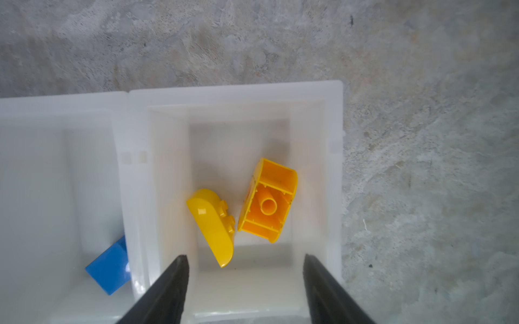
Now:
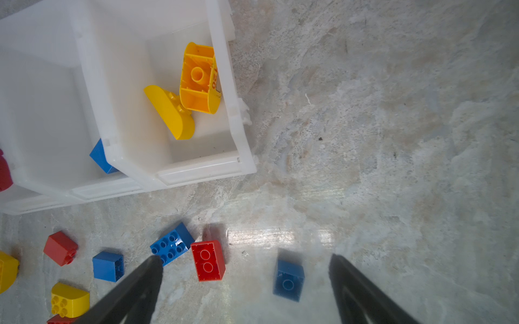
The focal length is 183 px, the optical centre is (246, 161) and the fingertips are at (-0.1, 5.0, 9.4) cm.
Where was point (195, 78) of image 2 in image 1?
[265, 211]
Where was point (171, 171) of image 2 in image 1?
[213, 313]
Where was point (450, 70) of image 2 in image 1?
[492, 222]
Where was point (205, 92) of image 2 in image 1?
[275, 229]
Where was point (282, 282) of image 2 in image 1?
out of view
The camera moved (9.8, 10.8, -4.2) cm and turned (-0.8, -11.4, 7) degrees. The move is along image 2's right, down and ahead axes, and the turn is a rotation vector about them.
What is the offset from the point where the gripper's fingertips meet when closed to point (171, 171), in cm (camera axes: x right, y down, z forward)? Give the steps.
Same point in image 1: (213, 313)
Lens distortion: small
Without the rotation = (213, 313) rotated by (0.8, 11.4, -7) degrees = (268, 309)
Shift in y = 309 − 171 = 138 px
Pixels from centre = 309 − 161 = 148 px
Depth = (focal length × move down − pixels from centre × move ahead) ÷ shift = (183 × 10.8 − 148 × (-4.2)) ÷ 138 = (1976.4 − (-621.6)) ÷ 138 = 2598 ÷ 138 = 18.8 cm
Right of the camera = (x − centre x) × depth ÷ focal length = (171 − 246) × 18.8 ÷ 183 = -7.7 cm
Down from the camera = (y − centre y) × depth ÷ focal length = (171 − 161) × 18.8 ÷ 183 = 1.0 cm
From the fingertips = (right, down, depth) − fingertips = (-7.7, 1.0, 18.8) − (-0.1, 5.0, 9.4) = (-7.6, -4.0, 9.4) cm
Between the fingers? no
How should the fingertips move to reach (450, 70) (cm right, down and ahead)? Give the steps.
Same point in image 1: (492, 222)
Lens distortion: small
Without the rotation = (492, 222) rotated by (0.8, 11.4, -7) degrees = (642, 198)
Shift in x = 642 − 450 = 192 px
Pixels from centre = 642 − 246 = 396 px
Depth = (focal length × move right − pixels from centre × move ahead) ÷ shift = (183 × 9.8 − 396 × (-4.2)) ÷ 192 = (1793.4 − (-1663.2)) ÷ 192 = 3456.6 ÷ 192 = 18.0 cm
Right of the camera ≈ 20.2 cm
Down from the camera ≈ -8.5 cm
From the fingertips = (right, down, depth) − fingertips = (20.2, -8.5, 18.0) − (-0.1, 5.0, 9.4) = (20.3, -13.5, 8.6) cm
Between the fingers? no
